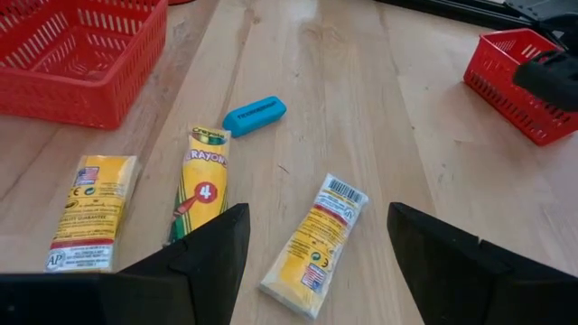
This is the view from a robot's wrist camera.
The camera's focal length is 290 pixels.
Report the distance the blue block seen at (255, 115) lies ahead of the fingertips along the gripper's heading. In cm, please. 15.9 centimeters
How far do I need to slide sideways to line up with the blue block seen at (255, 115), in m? Left: 0.042 meters
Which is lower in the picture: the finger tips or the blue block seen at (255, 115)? The finger tips
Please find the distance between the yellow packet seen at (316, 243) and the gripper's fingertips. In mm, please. 82 millimeters
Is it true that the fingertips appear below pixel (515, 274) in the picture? No
